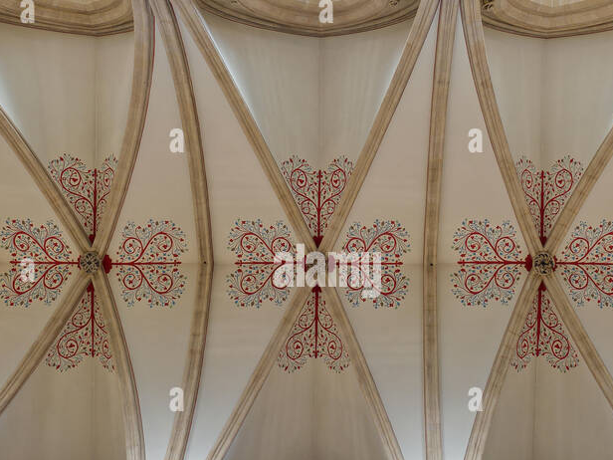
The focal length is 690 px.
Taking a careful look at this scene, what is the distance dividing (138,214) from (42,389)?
11.0 ft

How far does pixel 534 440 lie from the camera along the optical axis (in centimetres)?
1120

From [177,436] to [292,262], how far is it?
3.32m

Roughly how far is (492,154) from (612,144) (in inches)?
69.5

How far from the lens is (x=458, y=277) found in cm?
1121

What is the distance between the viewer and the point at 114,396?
1147 centimetres

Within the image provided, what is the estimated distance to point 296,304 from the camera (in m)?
11.3

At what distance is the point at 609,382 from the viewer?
10.6 metres

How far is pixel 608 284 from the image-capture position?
10978 mm

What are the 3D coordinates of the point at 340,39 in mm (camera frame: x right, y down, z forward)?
(538, -2842, 10903)

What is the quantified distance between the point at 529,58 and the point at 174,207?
5.95 m

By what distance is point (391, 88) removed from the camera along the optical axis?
1012 cm

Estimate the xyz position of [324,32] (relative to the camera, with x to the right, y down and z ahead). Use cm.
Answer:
(29, -292, 1083)

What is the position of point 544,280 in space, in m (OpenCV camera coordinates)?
(3.86, 0.83, 11.01)

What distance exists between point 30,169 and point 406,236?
19.7ft

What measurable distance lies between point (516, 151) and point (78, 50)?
22.7 ft

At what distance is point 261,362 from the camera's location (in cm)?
1099

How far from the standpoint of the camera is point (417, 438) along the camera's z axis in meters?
10.1
